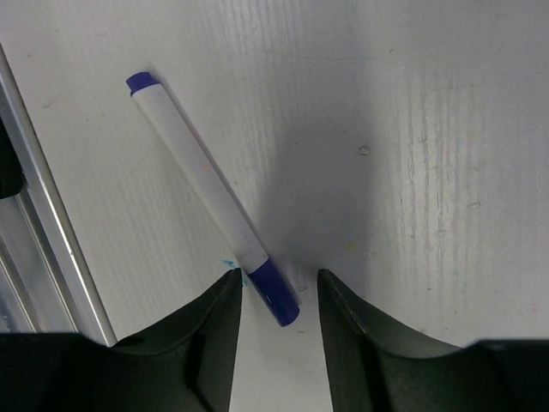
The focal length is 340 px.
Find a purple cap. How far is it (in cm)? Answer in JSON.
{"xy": [271, 285], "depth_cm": 15.0}
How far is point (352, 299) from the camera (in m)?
0.103
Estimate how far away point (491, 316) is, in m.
0.141
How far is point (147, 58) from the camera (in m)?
0.135
